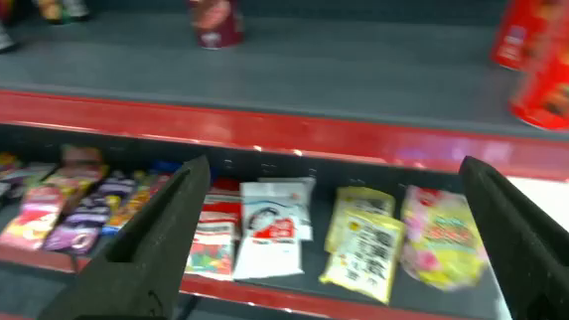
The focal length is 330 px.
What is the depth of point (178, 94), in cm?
37.2
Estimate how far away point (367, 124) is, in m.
0.335
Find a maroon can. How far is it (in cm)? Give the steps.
Pixel: (216, 23)
Edge pixels: (193, 24), (241, 24)
Apparent span = 241 − 193 = 48 px
True span ≈ 6.7 cm
Distance from the camera = focal length × true span ÷ apparent span = 330 × 6.7 ÷ 48 = 46.1 cm
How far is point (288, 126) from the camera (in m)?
0.348
